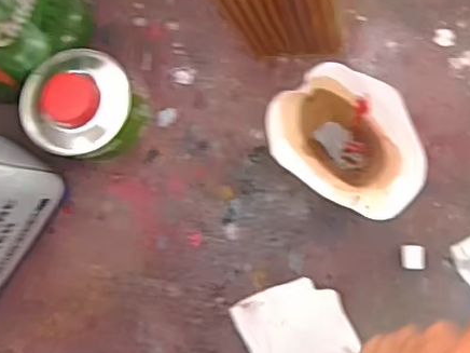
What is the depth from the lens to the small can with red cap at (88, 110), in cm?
61.7
